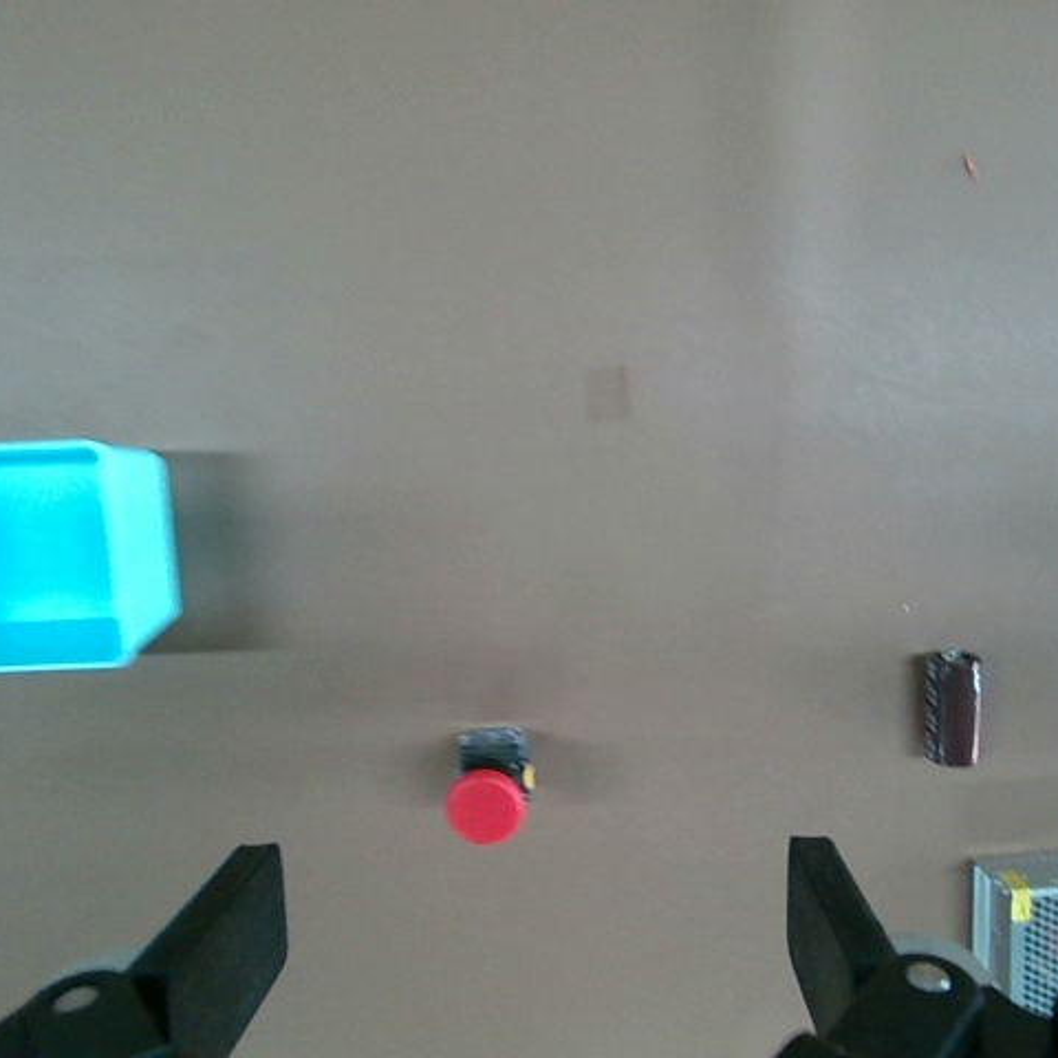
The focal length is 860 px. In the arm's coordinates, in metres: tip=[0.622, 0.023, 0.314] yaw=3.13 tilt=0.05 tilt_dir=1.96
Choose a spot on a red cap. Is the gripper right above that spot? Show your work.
Red cap: pixel (483, 799)
Going straight down, the gripper lands at: (565, 572)
Offset right in the picture ≈ -0.041 m
Offset up in the picture ≈ -0.099 m
Picture right, in the arm's axes = (cos(yaw), sin(yaw)) = (cos(3.13), sin(3.13)) = (-1.000, 0.012)
Picture up, in the arm's axes = (-sin(yaw), cos(yaw)) = (-0.012, -1.000)
Move = offset right · picture right + offset up · picture up = -0.041 · (-1.000, 0.012) + (-0.099) · (-0.012, -1.000) = (0.042, 0.099) m
Goal = tip + move = (0.622, 0.023) + (0.042, 0.099) = (0.664, 0.122) m
Distance to move = √(0.042² + 0.099²) = 0.108 m
Lined up (within 0.02 m)? 0.108 ≥ 0.02, so no
